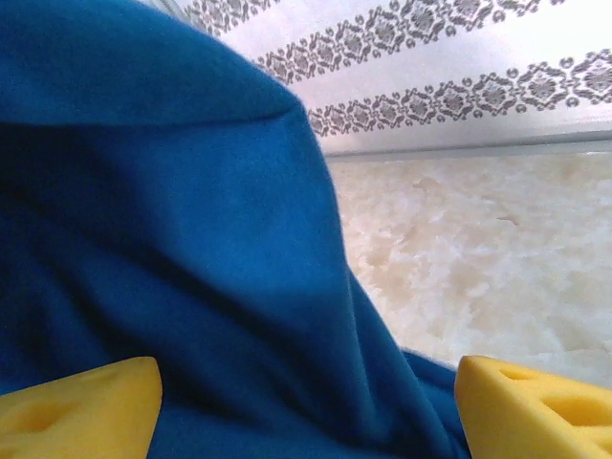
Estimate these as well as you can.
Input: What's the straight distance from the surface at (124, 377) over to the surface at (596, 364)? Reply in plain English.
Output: The distance separating the surface at (124, 377) and the surface at (596, 364) is roughly 15.4 inches.
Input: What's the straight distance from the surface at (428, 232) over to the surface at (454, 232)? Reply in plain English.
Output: The distance separating the surface at (428, 232) and the surface at (454, 232) is roughly 1.4 inches.
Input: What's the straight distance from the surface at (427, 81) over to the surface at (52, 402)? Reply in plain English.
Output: The distance separating the surface at (427, 81) and the surface at (52, 402) is roughly 23.7 inches.
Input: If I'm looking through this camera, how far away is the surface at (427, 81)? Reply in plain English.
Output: Relative to the camera, the surface at (427, 81) sits at a depth of 22.1 inches.
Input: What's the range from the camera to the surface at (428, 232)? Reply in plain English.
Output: The surface at (428, 232) lies at roughly 20.7 inches from the camera.
